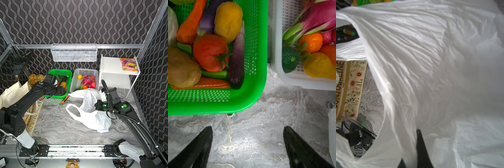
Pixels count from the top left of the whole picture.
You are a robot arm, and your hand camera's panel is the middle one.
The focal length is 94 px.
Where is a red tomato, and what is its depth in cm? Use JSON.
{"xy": [210, 52], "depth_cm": 17.6}
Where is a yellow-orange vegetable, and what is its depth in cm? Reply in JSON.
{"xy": [228, 22], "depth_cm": 19.7}
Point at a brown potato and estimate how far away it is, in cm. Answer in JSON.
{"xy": [175, 66], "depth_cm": 15.6}
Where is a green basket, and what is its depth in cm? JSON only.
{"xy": [203, 107], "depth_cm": 15.3}
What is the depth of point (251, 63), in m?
0.211
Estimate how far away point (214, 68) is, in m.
0.198
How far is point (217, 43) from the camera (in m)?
0.182
